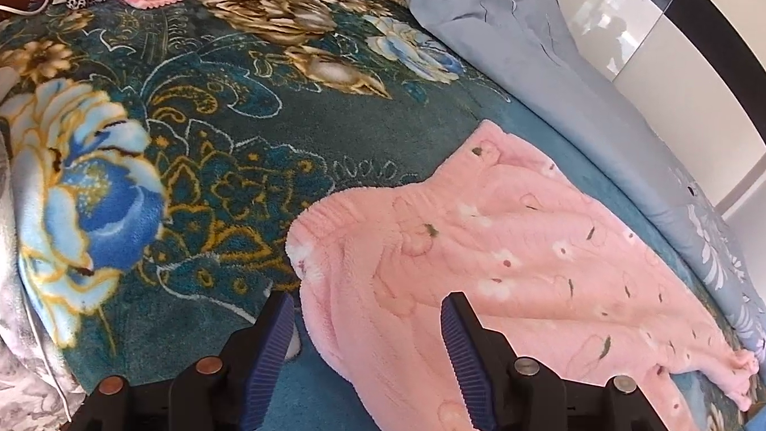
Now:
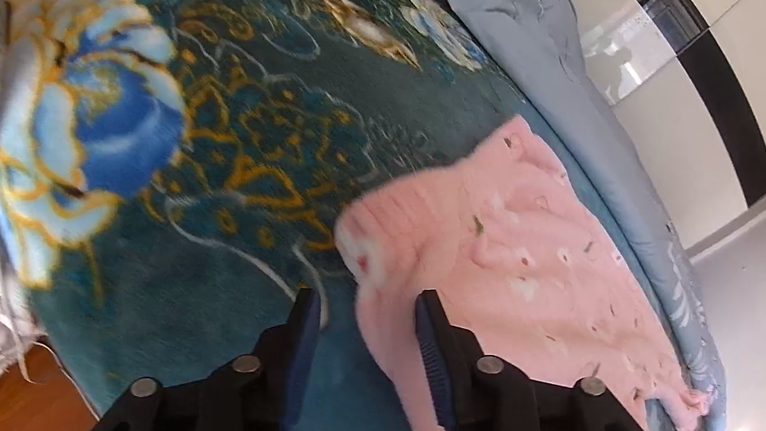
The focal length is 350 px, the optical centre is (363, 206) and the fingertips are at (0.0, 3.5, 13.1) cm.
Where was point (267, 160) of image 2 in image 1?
[236, 221]
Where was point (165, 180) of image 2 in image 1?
[154, 253]
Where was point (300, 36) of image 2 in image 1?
[263, 96]
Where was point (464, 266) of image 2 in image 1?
[422, 275]
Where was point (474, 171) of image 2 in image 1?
[425, 185]
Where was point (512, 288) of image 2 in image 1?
[482, 292]
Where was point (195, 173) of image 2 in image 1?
[177, 243]
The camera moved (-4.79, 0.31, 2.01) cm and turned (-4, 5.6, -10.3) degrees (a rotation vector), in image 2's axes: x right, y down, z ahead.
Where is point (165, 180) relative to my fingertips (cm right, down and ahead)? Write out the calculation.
In image 1: (154, 253)
Lens distortion: too large to triangulate
Estimated depth ≈ 14.2 cm
Right of the camera ≈ -9.1 cm
Down from the camera ≈ -1.2 cm
Offset = (right, down, depth) - fingertips = (-9.1, -1.2, 14.2) - (0.0, 3.5, 13.1) = (-9.1, -4.7, 1.1) cm
If I closed now, would that point be between the fingertips? no
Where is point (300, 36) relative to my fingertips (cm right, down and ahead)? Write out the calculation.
In image 1: (263, 96)
Lens distortion: significant, but it mostly cancels in the depth
With the camera's turn undone = (263, 96) rotated by (4, -5.6, 10.3) degrees = (247, 44)
Disparity in x = 247 - 300 = -53 px
Pixels from centre = 247 - 363 = -116 px
Depth = (focal length · move right - pixels from centre · move ahead) / disparity = (350 · (-4.79) - (-116) · 2.01) / (-53) = (-1676.5 - (-233.16)) / (-53) = -1443.34 / (-53) = 27.2 cm
Right of the camera ≈ -5.5 cm
Down from the camera ≈ -14.7 cm
Offset = (right, down, depth) - fingertips = (-5.5, -14.7, 27.2) - (0.0, 3.5, 13.1) = (-5.5, -18.2, 14.1) cm
If I closed now, would that point be between the fingertips? no
